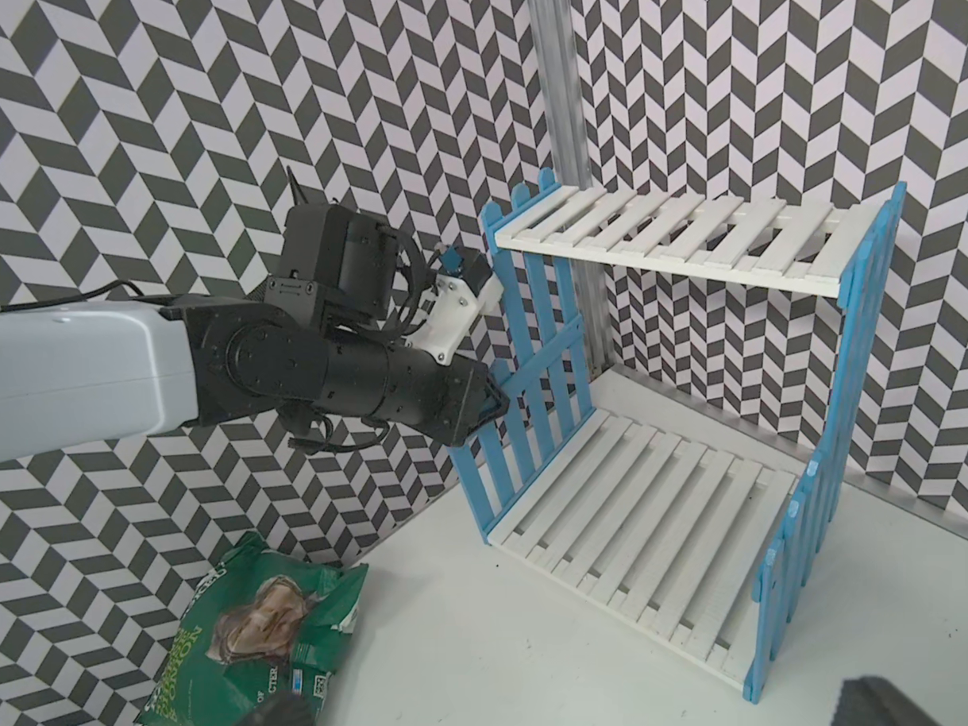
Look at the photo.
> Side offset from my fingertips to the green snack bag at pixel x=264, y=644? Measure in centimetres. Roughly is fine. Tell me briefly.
Something like 22 cm to the left.
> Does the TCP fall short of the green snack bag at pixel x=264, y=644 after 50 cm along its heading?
No.
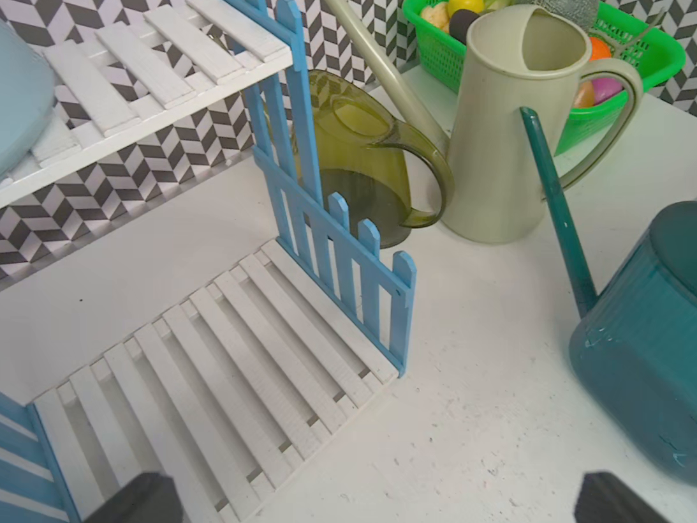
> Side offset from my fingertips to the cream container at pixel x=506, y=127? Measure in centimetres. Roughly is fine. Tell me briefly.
Something like 16 cm to the right.
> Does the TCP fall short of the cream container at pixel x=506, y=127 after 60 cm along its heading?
No.
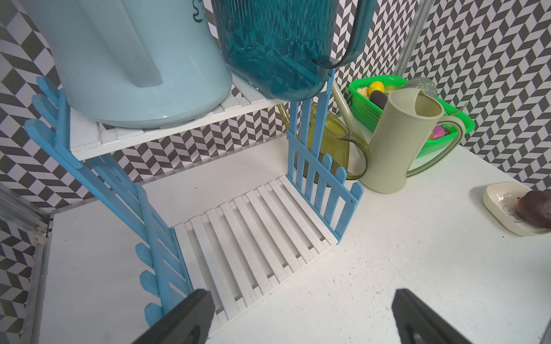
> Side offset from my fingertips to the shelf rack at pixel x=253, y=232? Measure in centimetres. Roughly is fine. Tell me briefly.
Something like 7 cm to the left.
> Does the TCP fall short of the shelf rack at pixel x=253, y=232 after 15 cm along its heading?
Yes.
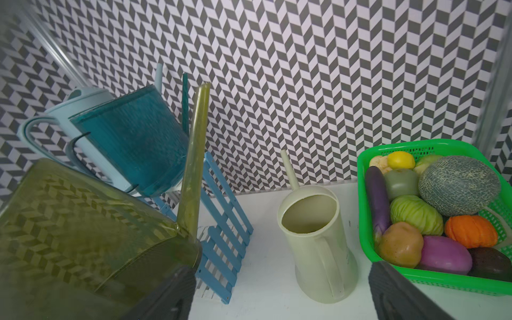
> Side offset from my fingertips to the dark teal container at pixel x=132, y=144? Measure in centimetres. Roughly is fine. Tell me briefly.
Something like 27 cm to the left.
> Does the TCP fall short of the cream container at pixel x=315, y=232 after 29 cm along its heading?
No.
